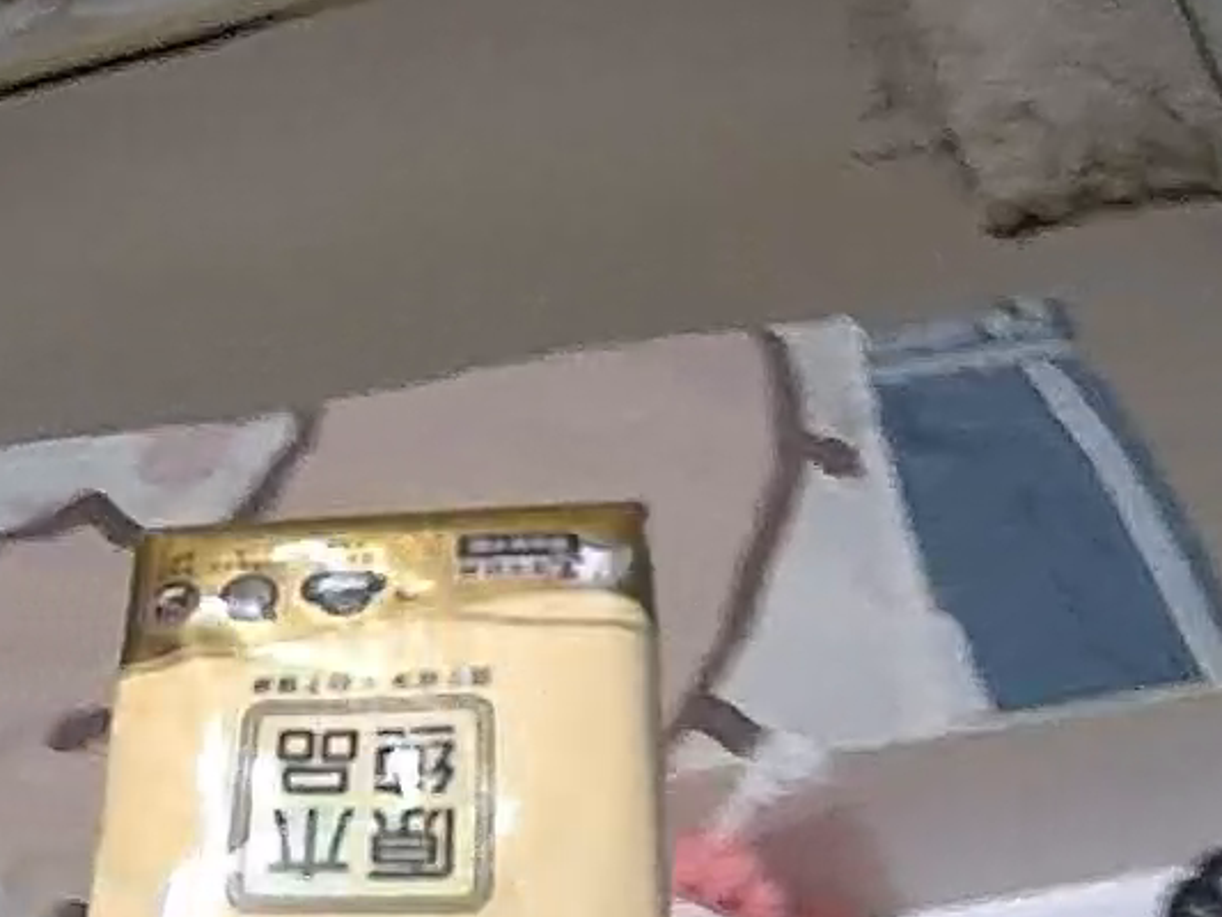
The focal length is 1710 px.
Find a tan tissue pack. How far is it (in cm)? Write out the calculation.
Position in the image: (377, 886)
Endpoints: (91, 907), (664, 885)
Size in pixels = √((664 − 91)² + (907 − 885)²) = 573 px
Actual size ≈ 4.7 cm
Depth = focal length × actual size / size in pixels = 1710 × 4.7 / 573 = 14.0 cm
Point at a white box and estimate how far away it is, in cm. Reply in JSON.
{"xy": [1014, 856], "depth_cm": 37.0}
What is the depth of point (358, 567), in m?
0.15
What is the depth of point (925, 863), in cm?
37.4
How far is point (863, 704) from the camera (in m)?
0.43
